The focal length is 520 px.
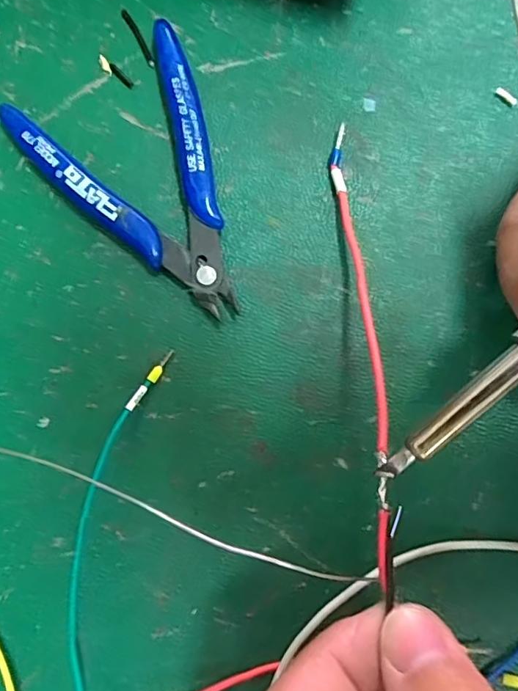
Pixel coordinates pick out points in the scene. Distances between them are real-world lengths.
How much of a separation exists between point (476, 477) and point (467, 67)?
167 millimetres

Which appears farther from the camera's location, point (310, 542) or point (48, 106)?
point (48, 106)

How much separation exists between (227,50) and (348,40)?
51mm

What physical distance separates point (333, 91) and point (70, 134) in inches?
4.36

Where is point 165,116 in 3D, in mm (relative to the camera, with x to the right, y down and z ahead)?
(-39, -95, 215)

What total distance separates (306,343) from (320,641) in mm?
100

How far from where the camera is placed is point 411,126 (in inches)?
8.38

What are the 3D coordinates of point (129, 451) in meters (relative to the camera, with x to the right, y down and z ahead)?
(-0.048, 0.039, 0.196)

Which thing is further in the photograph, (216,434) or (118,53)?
(118,53)

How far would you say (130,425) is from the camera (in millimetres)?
197

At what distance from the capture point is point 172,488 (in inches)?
7.60

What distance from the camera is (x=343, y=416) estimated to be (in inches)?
7.68

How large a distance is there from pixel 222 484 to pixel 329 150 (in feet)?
0.453

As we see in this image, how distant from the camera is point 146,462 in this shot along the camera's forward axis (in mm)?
195

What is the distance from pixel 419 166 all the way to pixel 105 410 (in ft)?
0.514

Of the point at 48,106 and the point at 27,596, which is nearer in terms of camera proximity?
the point at 27,596

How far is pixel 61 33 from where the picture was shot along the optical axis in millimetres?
225

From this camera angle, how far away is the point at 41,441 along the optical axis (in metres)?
0.197

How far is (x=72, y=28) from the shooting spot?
0.737 feet

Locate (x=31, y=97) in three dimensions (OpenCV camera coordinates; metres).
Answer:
(-0.096, -0.105, 0.219)

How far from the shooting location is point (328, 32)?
0.220 meters
